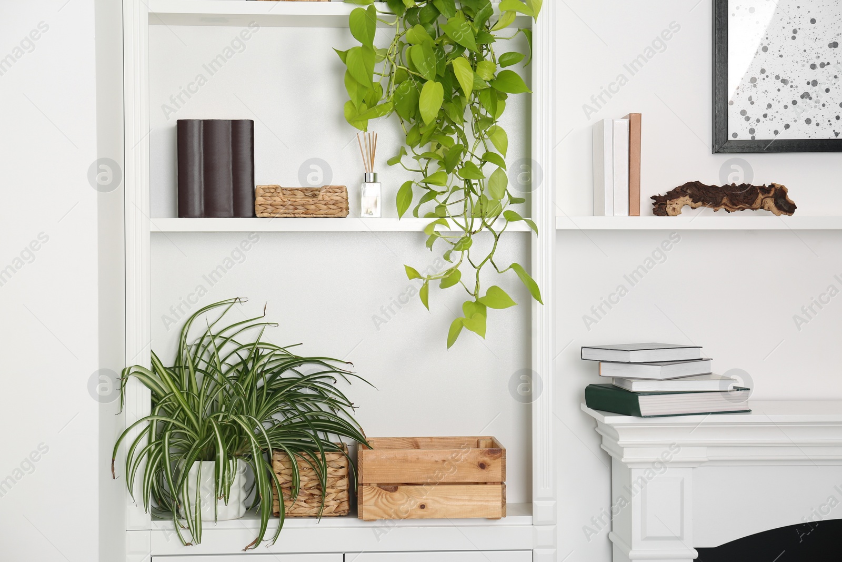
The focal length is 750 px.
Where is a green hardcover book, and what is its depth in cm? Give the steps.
Location: (665, 401)
Edges: (584, 400), (746, 403)
Span in pixels = sqrt((746 - 584)^2 + (403 - 400)^2) = 162 px
Physical span ≈ 35.1 cm
Distance from the camera = focal length * physical span / span in pixels = 750 * 35.1 / 162 = 162.5 cm
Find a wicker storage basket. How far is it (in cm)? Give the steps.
Location: (301, 201)
Edges: (254, 201), (347, 201)
Span in pixels = 347 - 254 = 93 px
Physical span ≈ 20.1 cm
Distance from the camera = focal length * physical span / span in pixels = 750 * 20.1 / 93 = 162.1 cm
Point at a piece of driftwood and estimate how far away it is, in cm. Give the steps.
Location: (724, 198)
Edges: (652, 198), (791, 199)
Span in pixels = sqrt((791 - 652)^2 + (199 - 198)^2) = 139 px
Physical span ≈ 32.3 cm
Distance from the camera = focal length * physical span / span in pixels = 750 * 32.3 / 139 = 174.3 cm
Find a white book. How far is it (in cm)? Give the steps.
Location: (678, 384)
Edges: (614, 385), (736, 383)
Span in pixels = sqrt((736 - 614)^2 + (385 - 383)^2) = 122 px
Physical span ≈ 26.5 cm
Distance from the camera = focal length * physical span / span in pixels = 750 * 26.5 / 122 = 162.9 cm
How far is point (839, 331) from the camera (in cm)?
185.0
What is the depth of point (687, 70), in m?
1.830
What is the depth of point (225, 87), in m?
1.768
